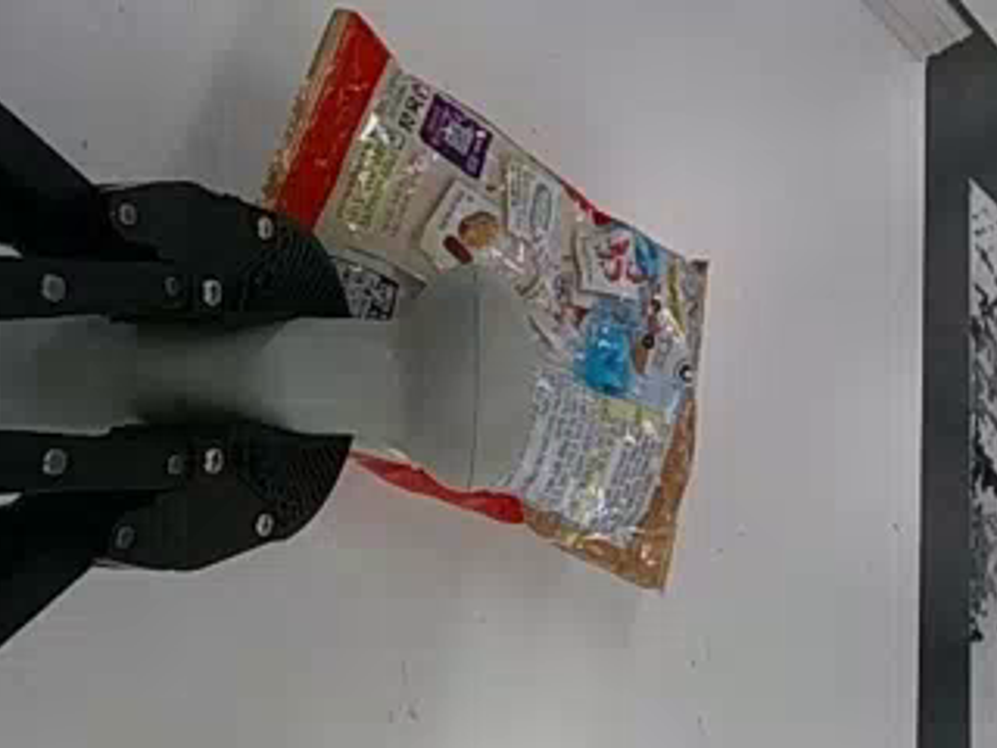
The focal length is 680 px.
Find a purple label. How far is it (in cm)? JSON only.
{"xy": [453, 132], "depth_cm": 26.9}
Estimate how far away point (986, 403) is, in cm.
228.9
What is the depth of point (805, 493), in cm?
43.2
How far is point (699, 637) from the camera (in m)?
0.361
